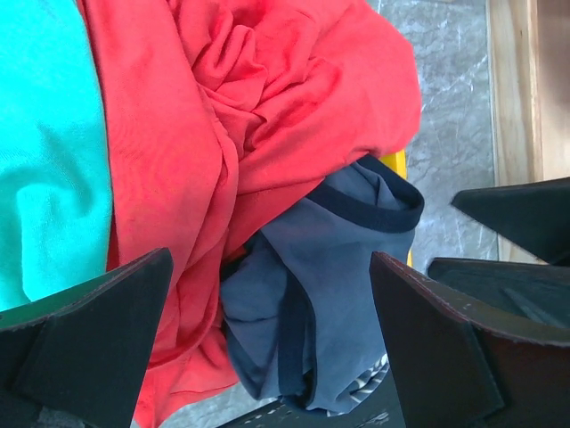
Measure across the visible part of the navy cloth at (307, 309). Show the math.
True span ≈ 16.8 cm
Endpoints: (287, 403), (338, 171)
Span in the image = √((338 - 287)² + (403 - 171)²) = 238 px
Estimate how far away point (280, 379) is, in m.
0.223
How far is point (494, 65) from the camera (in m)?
0.434
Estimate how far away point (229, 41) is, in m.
0.193
